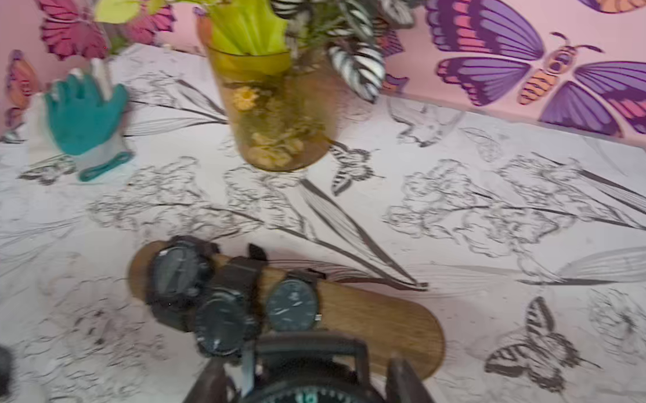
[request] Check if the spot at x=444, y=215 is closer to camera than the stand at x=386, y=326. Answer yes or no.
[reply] no
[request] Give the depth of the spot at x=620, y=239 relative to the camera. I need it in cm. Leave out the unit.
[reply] 42.2
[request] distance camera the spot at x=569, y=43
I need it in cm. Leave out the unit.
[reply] 48.6
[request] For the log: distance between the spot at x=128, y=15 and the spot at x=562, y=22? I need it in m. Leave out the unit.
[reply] 0.490
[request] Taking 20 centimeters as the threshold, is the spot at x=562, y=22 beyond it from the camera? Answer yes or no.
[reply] yes
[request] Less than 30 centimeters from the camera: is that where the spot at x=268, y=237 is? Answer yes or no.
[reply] no
